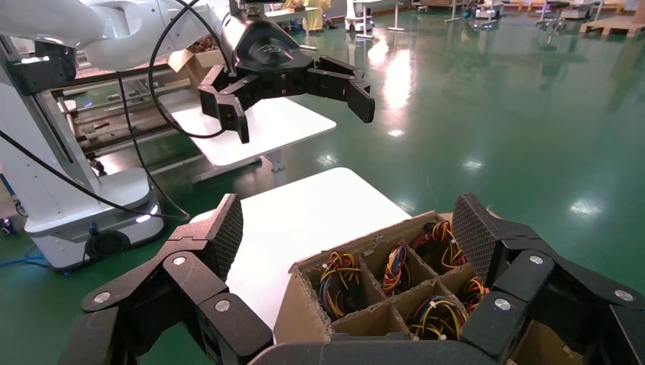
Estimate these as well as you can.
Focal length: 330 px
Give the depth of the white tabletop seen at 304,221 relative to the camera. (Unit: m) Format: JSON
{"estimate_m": 0.941}
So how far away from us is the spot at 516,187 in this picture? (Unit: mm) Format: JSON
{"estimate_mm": 2125}
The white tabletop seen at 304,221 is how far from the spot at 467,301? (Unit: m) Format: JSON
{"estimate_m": 0.547}
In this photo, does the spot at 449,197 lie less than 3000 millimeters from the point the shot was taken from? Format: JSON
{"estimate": true}
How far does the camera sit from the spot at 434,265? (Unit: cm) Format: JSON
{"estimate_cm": 52.6}
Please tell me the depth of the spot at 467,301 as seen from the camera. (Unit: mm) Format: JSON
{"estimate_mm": 461}
